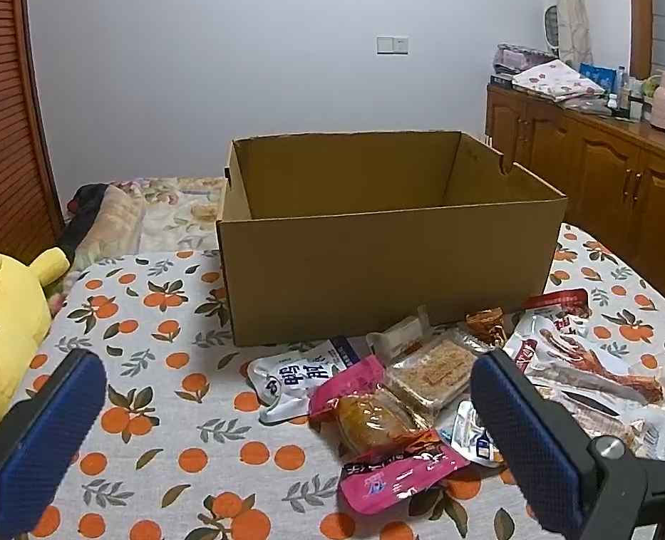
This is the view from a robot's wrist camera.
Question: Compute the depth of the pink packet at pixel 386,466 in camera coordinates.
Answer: 24.5 centimetres

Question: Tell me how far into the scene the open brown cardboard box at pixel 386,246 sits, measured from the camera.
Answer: 33.7 centimetres

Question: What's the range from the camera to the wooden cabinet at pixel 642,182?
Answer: 127.4 centimetres

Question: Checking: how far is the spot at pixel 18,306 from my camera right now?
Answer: 54.5 centimetres

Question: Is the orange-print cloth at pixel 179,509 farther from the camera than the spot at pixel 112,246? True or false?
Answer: false

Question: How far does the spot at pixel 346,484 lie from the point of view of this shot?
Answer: 24.1 centimetres

